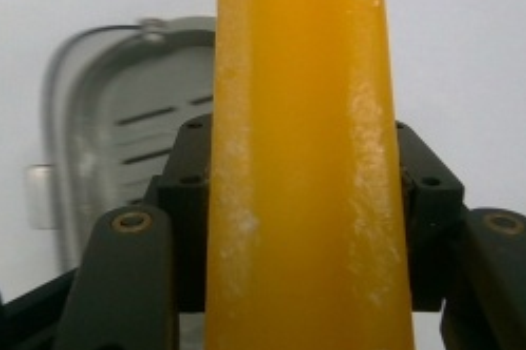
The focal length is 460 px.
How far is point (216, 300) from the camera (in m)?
0.072
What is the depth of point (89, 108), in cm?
17.8
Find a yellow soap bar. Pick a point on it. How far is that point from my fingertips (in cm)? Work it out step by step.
Where the fingertips would meet: at (282, 142), depth ≈ 10.8 cm
Yellow soap bar: at (309, 338), depth ≈ 6.9 cm
Ahead = object depth − fingertip depth = 6.9 − 10.8 = -3.9 cm
Right of the fingertips ≈ 0.2 cm
Down from the fingertips ≈ 3.1 cm
Total distance = √(ahead² + right² + down²) = √((-3.9)² + 0.2² + 3.1²) = 5.0 cm
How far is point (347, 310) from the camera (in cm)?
7.0
